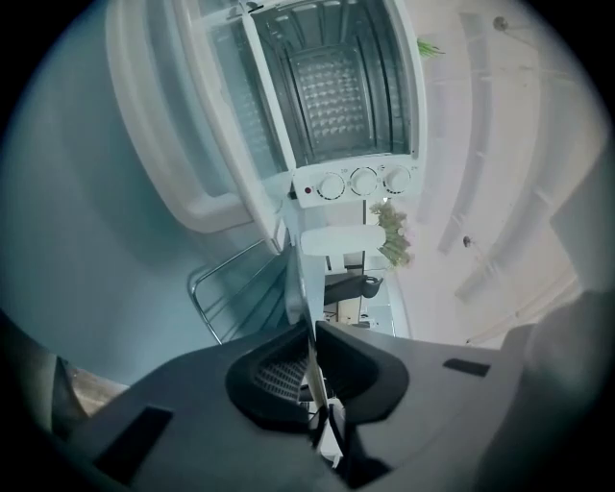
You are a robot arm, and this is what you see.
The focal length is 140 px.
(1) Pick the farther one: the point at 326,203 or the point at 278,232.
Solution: The point at 326,203.
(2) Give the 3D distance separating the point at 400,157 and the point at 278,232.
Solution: Around 26.1 cm.
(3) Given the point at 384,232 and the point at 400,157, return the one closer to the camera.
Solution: The point at 400,157.
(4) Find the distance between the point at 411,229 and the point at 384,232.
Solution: Around 6.8 cm.
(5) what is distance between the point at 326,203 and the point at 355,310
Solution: Around 173.6 cm.
